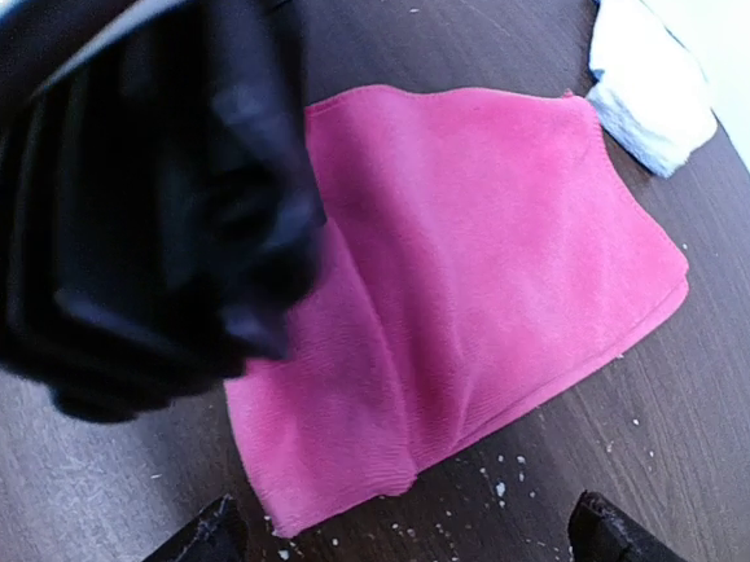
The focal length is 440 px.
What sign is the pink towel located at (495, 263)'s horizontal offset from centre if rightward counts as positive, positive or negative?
positive
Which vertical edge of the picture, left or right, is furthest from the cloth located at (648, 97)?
left
